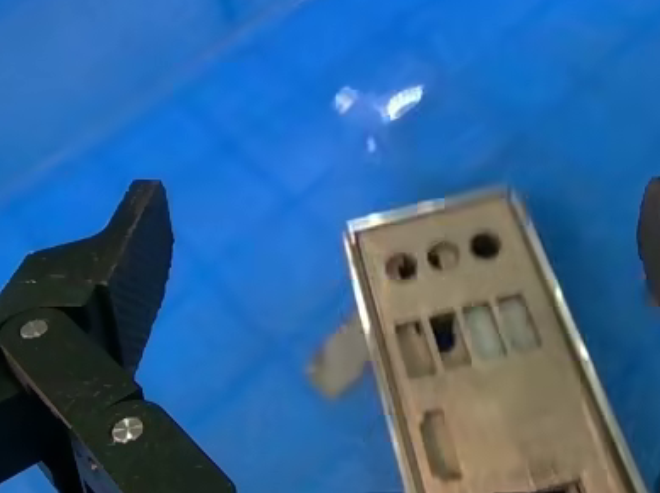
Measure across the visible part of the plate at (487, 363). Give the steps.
Physical size ≈ 4.6 cm
Opposite edges: (381, 393), (581, 340)
Size in the image = √((581 - 381)² + (393 - 340)²) = 207 px
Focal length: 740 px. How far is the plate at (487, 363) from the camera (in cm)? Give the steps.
Distance from the camera = focal length × physical size / size in the image = 740 × 4.6 / 207 = 16.4 cm
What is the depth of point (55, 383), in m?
0.095
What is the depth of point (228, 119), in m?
0.238
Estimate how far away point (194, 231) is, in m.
0.215
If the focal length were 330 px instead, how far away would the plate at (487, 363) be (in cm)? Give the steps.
Distance from the camera = focal length × physical size / size in the image = 330 × 4.6 / 207 = 7.3 cm
